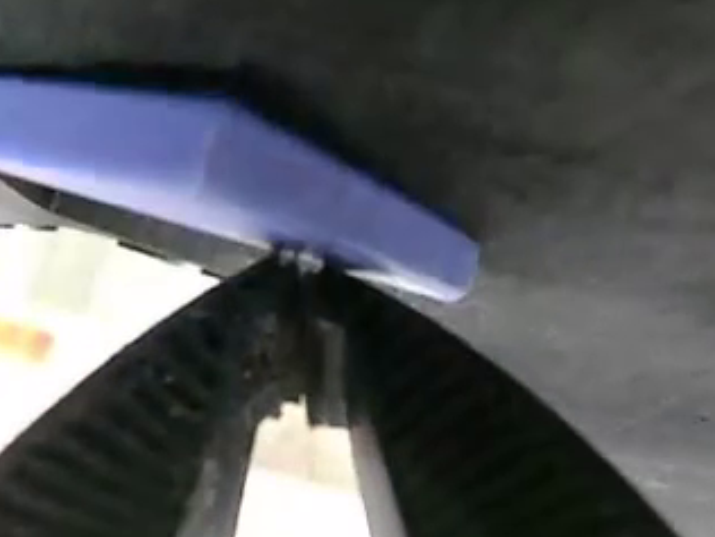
Looking at this photo, what's the depth of the spot at pixel (507,495), in inches? Answer in a sentence. -> It's about 3.7 in away.
Is the camera closer to the spot at pixel (643,207) than to the spot at pixel (519,254)? Reply YES or NO. -> YES.
Does the camera see the spot at pixel (426,28) at a greater distance than the spot at pixel (200,334)? Reply YES or NO. -> NO.
Depth of the spot at pixel (197,488) from the viewer, in inches? Tell me briefly. -> Maybe 3.7 in.
Measure the spot at pixel (507,495) to the spot at pixel (197,488), straight line. Give it in inches. Tell me briefly. -> Roughly 1.1 in in a straight line.
Say how far the spot at pixel (643,207) is from the spot at pixel (426,28). Give it in inches. Answer in a sentence. -> It's about 1.2 in.
Distance between the spot at pixel (519,254) and the spot at pixel (200,334) please
Give it in inches. Tell me briefly. -> Roughly 1.4 in in a straight line.
How far back from the lens is the spot at pixel (23,55), in inches? Tell me briefly. -> Roughly 3.7 in from the viewpoint.
